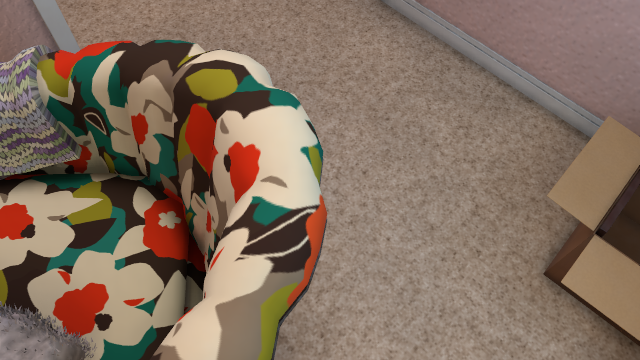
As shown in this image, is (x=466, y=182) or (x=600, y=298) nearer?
(x=600, y=298)

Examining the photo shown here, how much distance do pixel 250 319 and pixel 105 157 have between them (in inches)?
25.65

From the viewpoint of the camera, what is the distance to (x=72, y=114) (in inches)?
38.15

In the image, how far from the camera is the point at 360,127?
1.701 m

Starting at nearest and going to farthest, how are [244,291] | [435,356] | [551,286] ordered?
[244,291]
[435,356]
[551,286]

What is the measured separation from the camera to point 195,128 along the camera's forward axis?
30.39 inches

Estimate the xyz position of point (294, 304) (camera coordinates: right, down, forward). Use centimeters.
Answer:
(-2.9, 14.1, 59.5)

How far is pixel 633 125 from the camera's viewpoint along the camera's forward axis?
1.585 metres

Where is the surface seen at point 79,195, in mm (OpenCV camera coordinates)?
(-474, 31, 1033)

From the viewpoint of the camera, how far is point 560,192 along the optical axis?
1.265m

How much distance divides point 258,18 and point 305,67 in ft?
0.945

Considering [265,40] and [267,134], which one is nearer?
[267,134]

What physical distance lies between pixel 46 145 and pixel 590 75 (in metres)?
1.476

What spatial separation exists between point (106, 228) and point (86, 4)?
1.269 m

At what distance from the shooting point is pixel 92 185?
3.458 feet

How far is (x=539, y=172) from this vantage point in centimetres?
164.2

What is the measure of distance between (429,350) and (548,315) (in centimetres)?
34.8

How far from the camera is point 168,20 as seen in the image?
1.901 meters

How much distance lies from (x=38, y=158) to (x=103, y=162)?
120 millimetres

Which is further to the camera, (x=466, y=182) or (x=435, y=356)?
(x=466, y=182)

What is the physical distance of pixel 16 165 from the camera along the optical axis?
1.029 metres

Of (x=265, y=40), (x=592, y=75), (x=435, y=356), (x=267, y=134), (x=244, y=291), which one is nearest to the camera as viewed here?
(x=244, y=291)

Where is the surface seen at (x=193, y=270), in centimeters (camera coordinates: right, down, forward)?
(-26.7, 19.1, 110.7)
